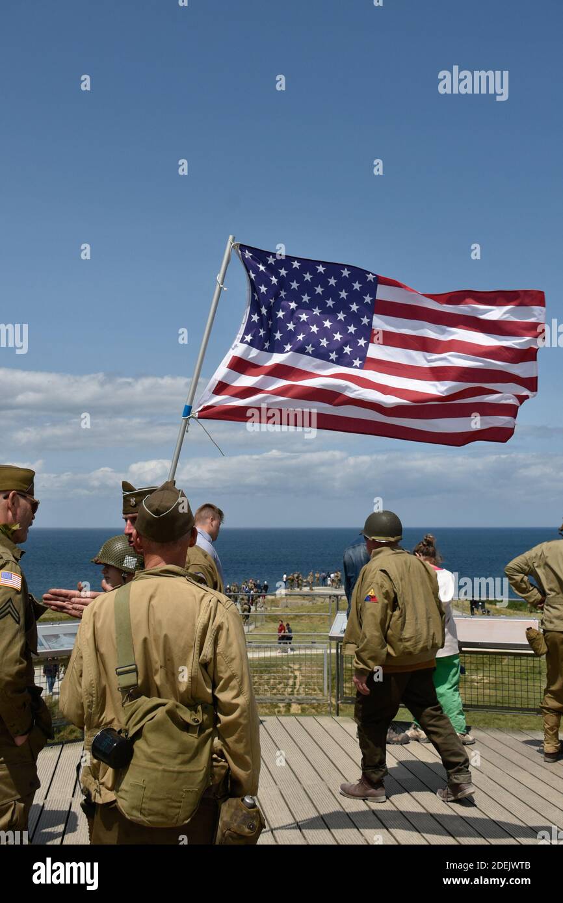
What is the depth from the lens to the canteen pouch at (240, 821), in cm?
312.9
